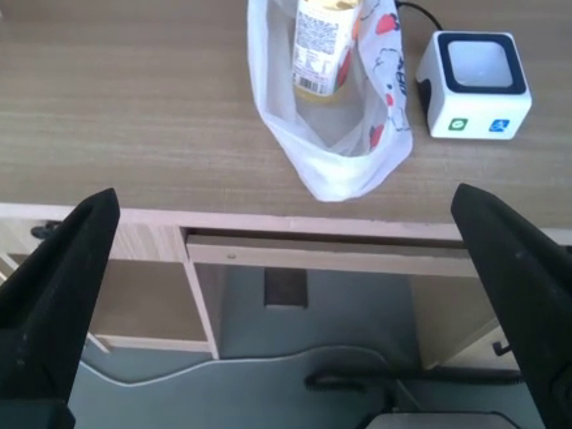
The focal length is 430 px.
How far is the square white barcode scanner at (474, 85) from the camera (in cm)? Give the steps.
Physical size: about 12.6 cm
Edge pixels: (474, 33), (474, 138)
Size in the image = 138 - 33 = 105 px
Depth = focal length * physical size / size in the image = 430 * 12.6 / 105 = 51.6 cm
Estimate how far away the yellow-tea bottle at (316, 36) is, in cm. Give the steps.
Physical size: about 6.6 cm
Edge pixels: (295, 34), (355, 41)
Size in the image = sqrt((355 - 295)^2 + (41 - 34)^2) = 60 px
Depth = focal length * physical size / size in the image = 430 * 6.6 / 60 = 47.3 cm
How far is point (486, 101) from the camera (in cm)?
46.7
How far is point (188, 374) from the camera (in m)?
1.081
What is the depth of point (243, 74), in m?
0.573
